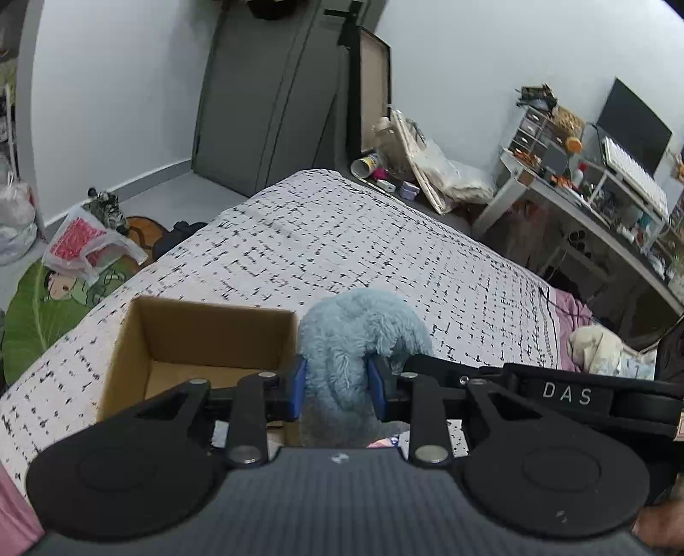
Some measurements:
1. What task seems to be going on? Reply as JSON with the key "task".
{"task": "moving a fluffy light blue plush item to or from an open cardboard box"}
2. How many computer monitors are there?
There is one computer monitor.
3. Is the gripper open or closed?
The gripper is partly open, with its fingers around a fluffy light blue item.
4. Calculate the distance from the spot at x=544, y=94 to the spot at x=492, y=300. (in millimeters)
804mm
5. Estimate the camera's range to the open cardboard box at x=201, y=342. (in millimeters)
288mm
